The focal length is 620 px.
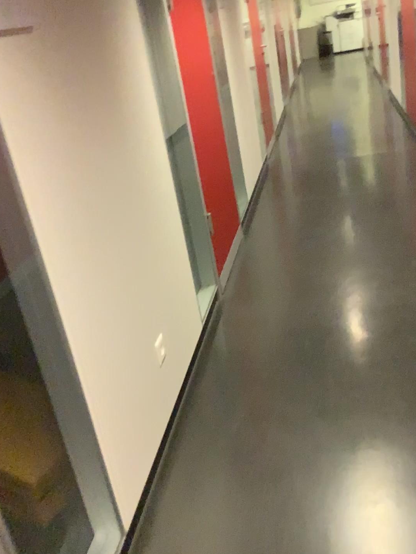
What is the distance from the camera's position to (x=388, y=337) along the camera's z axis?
274cm

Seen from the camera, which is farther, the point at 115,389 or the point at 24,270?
the point at 115,389

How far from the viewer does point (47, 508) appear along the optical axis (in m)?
2.06

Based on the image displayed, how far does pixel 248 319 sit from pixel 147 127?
1146 millimetres

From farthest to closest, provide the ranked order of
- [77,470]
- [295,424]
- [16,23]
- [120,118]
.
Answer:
[295,424] → [120,118] → [77,470] → [16,23]

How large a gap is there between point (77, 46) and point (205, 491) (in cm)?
146

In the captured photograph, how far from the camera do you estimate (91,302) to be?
178 centimetres

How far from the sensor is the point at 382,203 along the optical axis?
4385 millimetres

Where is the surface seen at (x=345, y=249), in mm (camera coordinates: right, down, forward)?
(834, -166, 3743)

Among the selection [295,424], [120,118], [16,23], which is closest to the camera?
[16,23]

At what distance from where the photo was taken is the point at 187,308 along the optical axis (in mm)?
2872

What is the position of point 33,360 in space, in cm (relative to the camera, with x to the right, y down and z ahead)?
(-58, 28, 208)

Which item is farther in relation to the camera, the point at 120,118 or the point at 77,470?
the point at 120,118

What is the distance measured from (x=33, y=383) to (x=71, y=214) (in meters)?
0.97

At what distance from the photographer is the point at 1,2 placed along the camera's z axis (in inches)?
55.9

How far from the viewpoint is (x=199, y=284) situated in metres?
3.24

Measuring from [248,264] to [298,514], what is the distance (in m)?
2.05

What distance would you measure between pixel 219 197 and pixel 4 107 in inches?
97.7

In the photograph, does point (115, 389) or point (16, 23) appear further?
point (115, 389)

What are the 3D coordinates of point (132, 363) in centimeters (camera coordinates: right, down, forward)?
(-25, 28, 206)

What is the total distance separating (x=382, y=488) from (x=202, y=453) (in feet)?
2.13

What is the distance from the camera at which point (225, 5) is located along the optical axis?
461 cm

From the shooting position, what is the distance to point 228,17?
15.3 ft
